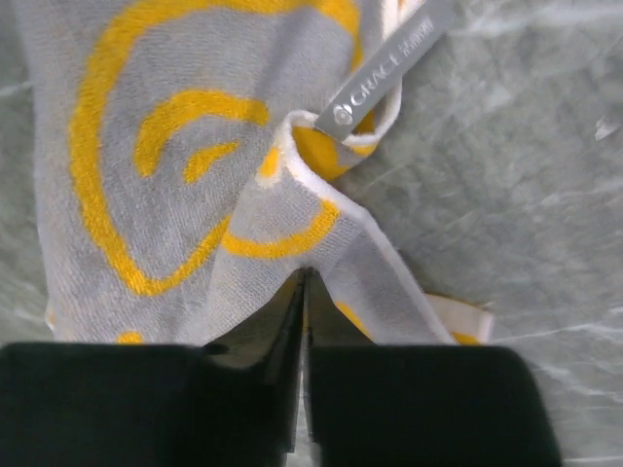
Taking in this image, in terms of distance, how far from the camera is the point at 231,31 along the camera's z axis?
5.25 inches

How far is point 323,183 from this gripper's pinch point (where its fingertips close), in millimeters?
38

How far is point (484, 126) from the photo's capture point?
162 millimetres

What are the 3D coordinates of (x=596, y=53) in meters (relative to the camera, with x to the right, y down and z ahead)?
(0.108, -0.069, 0.147)

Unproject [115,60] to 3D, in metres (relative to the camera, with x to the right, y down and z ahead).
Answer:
(-0.068, -0.057, 0.127)

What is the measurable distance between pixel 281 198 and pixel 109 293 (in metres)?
0.080

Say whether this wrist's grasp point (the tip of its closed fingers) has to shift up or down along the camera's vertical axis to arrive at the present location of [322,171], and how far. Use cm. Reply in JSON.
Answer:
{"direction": "up", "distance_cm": 4.3}

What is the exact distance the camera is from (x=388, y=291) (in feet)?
0.589

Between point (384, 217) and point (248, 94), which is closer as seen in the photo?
point (248, 94)

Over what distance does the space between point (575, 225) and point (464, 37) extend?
100 mm

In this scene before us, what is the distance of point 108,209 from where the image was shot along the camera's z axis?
0.459ft

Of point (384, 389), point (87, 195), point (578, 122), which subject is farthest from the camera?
point (578, 122)

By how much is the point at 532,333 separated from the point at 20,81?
0.283 m

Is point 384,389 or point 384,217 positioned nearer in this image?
point 384,389

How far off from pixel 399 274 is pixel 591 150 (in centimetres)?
9.8

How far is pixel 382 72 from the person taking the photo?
0.141m

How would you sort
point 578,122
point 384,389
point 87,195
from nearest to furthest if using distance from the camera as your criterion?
point 384,389 → point 87,195 → point 578,122

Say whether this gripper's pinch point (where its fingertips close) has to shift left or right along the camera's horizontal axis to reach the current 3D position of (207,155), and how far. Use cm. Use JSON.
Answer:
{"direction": "left", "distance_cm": 3.9}

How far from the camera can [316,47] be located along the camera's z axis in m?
0.141

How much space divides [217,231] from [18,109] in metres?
0.116

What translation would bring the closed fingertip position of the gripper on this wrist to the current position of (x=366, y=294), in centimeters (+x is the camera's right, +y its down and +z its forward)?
(2.8, 1.2, 3.5)

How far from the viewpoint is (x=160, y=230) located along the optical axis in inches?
6.10

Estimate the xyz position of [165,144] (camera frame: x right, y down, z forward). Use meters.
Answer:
(-0.058, -0.033, 0.144)

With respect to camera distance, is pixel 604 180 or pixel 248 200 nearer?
pixel 248 200

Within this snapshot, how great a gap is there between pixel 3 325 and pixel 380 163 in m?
0.257

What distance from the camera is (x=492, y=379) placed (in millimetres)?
32

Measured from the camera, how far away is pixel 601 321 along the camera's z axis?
0.645 feet
